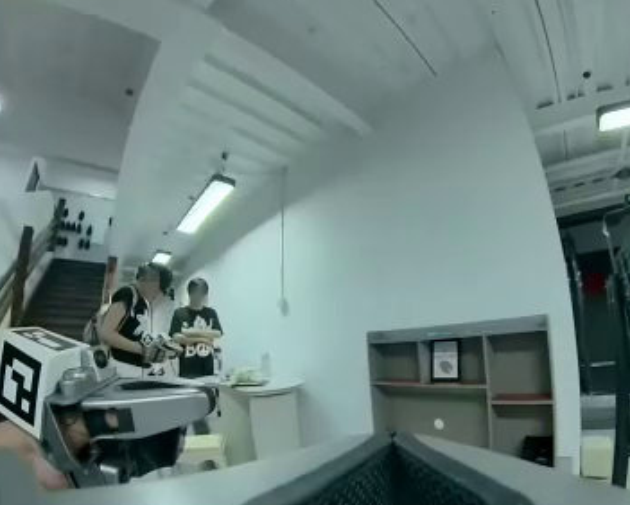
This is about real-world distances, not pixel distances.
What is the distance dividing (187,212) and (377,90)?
1973 millimetres

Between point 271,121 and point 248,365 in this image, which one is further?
point 248,365

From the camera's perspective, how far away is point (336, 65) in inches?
63.11

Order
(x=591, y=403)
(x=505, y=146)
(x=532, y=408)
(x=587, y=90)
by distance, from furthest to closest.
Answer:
(x=591, y=403), (x=587, y=90), (x=505, y=146), (x=532, y=408)

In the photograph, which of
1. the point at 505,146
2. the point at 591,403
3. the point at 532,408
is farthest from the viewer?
the point at 591,403

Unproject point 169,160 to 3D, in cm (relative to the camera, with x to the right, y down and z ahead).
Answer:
(-133.3, -84.1, 246.8)

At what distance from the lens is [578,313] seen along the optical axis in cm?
236.0

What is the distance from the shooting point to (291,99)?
1.932m

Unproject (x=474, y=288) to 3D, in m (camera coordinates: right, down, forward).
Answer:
(0.719, 0.148, 1.079)

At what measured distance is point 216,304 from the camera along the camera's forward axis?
341.1 cm

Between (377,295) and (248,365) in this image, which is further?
(248,365)

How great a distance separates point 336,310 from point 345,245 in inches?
16.97

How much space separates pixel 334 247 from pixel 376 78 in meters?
1.165

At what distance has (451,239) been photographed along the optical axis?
4.025 feet

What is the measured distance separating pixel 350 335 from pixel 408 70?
5.701 ft

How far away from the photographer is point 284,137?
2.293 meters

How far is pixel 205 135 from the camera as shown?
7.246 ft

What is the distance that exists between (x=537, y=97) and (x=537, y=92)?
5.7cm

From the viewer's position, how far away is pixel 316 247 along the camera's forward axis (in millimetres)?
2041

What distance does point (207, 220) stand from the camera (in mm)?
3678

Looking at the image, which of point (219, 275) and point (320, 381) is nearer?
point (320, 381)

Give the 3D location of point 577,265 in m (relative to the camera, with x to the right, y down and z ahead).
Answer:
(3.432, 0.022, 2.547)

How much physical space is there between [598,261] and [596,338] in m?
1.063
